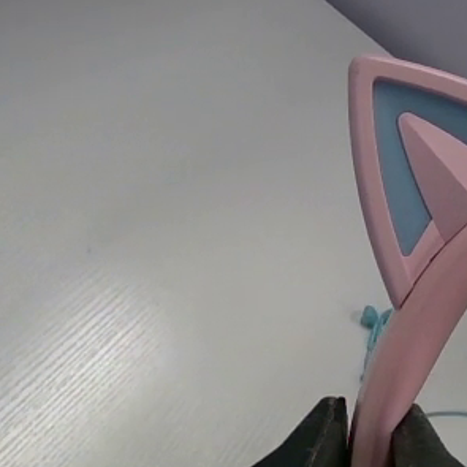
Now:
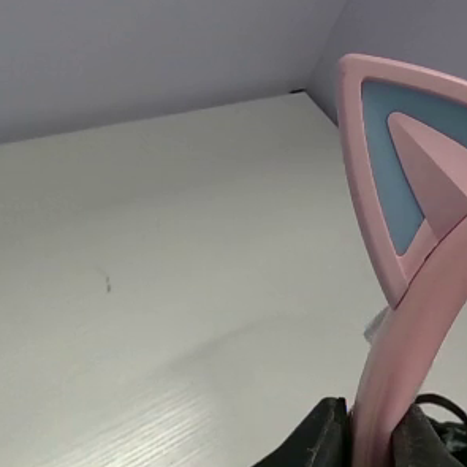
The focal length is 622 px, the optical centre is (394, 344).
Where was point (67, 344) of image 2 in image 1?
out of view
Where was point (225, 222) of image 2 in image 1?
[76, 35]
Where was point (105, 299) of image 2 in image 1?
out of view
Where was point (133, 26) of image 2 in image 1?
out of view
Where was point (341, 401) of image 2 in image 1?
on the gripper
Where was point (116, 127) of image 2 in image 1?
out of view
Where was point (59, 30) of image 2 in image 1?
out of view
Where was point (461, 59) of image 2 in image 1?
out of view
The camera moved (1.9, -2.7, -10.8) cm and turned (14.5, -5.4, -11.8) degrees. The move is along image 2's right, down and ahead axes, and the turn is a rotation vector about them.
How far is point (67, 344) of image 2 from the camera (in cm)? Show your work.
In image 1: out of view, so can't triangulate
Depth by eye ≈ 53.6 cm
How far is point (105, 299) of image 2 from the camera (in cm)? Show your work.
In image 1: out of view, so can't triangulate
Depth by eye ≈ 57.7 cm
